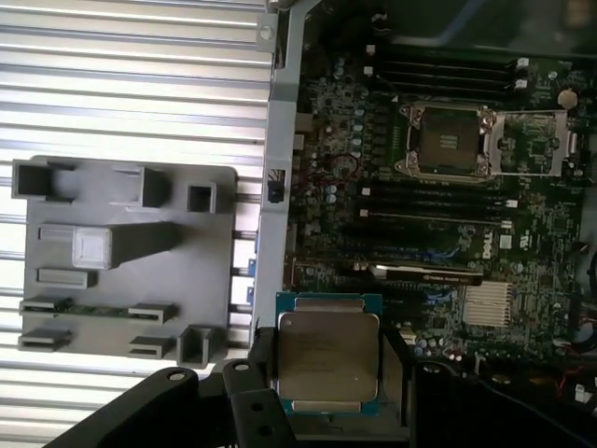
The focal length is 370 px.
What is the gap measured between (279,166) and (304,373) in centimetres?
11.6

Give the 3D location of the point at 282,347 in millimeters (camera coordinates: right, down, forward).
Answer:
(-7, 51, 157)

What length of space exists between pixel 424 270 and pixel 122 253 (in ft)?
0.771

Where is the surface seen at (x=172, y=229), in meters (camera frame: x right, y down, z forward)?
(-0.133, 0.001, 0.385)

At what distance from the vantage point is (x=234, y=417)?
0.085 metres

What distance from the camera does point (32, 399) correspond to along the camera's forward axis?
403 mm

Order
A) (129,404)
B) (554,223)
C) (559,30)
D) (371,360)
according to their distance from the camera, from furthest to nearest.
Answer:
(554,223) → (559,30) → (371,360) → (129,404)

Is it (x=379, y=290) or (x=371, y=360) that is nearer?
(x=371, y=360)

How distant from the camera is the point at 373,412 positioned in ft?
0.517

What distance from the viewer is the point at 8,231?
1.290 feet

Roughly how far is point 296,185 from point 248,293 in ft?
0.416

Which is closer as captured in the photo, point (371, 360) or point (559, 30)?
point (371, 360)

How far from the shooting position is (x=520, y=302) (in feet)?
1.227

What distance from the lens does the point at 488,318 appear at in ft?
1.212

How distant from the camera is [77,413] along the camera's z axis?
404 millimetres

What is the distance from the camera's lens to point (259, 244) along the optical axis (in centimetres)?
21.9

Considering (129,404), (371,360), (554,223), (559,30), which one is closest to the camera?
(129,404)

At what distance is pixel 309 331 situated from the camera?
157 mm

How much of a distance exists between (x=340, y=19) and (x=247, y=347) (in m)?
0.334

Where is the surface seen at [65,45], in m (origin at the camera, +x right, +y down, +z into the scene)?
(-0.246, -0.193, 0.385)

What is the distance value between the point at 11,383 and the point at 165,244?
0.792 feet

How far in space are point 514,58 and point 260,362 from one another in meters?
0.390

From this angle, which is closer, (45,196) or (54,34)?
(45,196)
